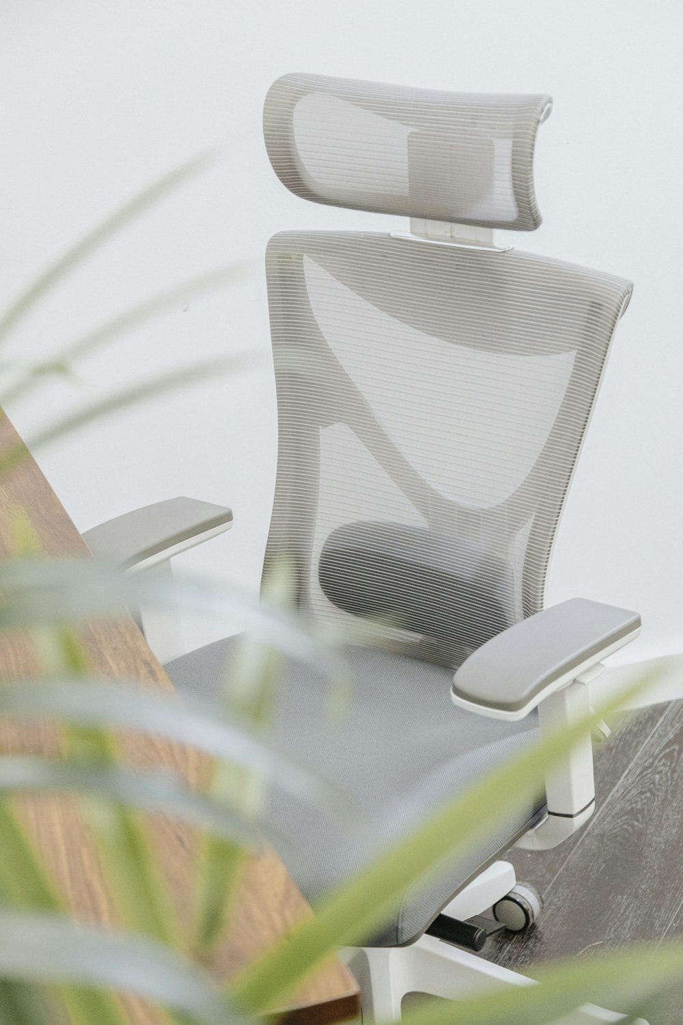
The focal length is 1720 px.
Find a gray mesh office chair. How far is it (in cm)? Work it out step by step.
Pixel: (428, 491)
Edges: (414, 89), (435, 993)
Size in pixels = sqrt((435 - 414)^2 + (993 - 89)^2) = 904 px
True size ≈ 112.8 cm
Depth = focal length * true size / size in pixels = 1720 * 112.8 / 904 = 214.6 cm
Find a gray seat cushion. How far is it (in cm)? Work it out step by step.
Pixel: (375, 767)
Edges: (212, 644), (494, 856)
Size in pixels = sqrt((494 - 212)^2 + (856 - 644)^2) = 353 px
True size ≈ 41.5 cm
Depth = focal length * true size / size in pixels = 1720 * 41.5 / 353 = 202.2 cm
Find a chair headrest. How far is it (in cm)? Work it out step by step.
Pixel: (406, 149)
Edges: (263, 126), (531, 169)
Size in pixels = sqrt((531 - 263)^2 + (169 - 126)^2) = 271 px
True size ≈ 33.7 cm
Depth = focal length * true size / size in pixels = 1720 * 33.7 / 271 = 213.9 cm
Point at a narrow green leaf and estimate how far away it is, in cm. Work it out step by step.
Pixel: (408, 865)
Edges: (240, 1000), (648, 678)
Size in pixels = sqrt((648 - 240)^2 + (1000 - 678)^2) = 520 px
True size ≈ 30.2 cm
Depth = focal length * true size / size in pixels = 1720 * 30.2 / 520 = 99.9 cm
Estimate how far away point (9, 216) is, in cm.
272.3
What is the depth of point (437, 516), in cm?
219.1
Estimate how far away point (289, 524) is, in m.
2.31
